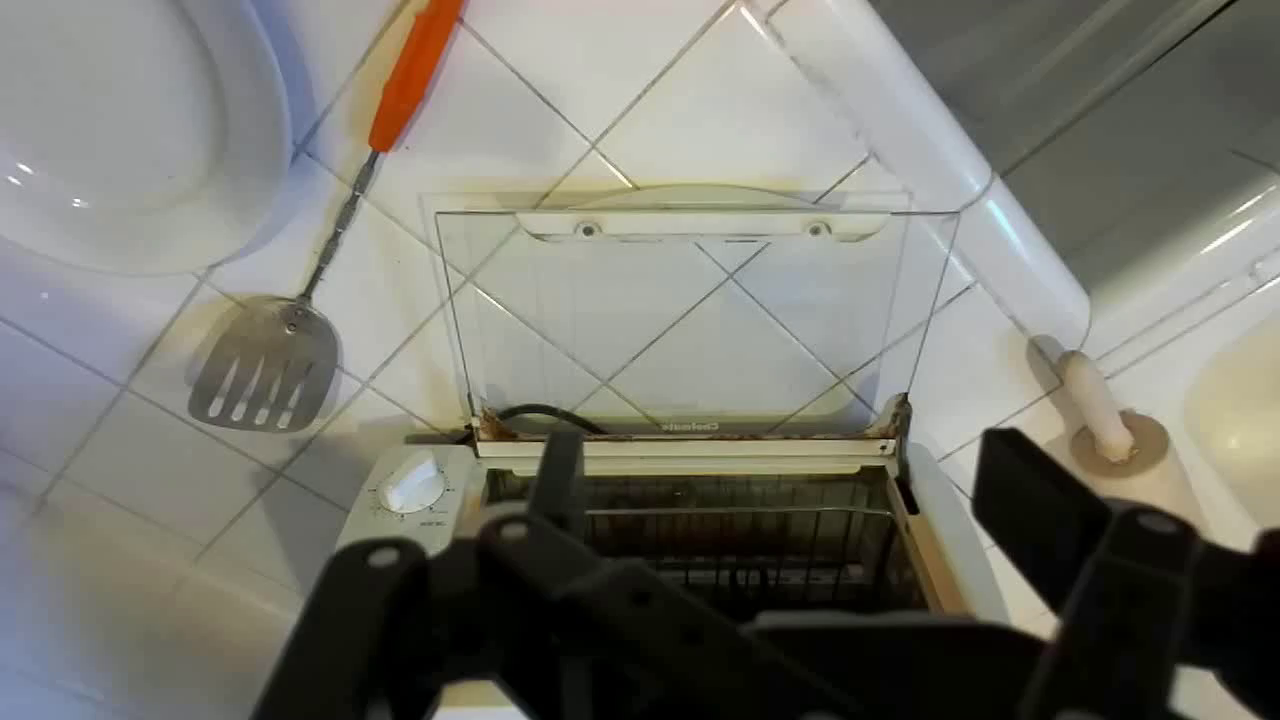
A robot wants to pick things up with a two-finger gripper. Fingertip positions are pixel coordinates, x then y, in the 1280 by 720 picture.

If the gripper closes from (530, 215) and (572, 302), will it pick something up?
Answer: No

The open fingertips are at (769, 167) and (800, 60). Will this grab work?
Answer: No

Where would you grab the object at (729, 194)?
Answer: [[696, 258], [707, 149]]

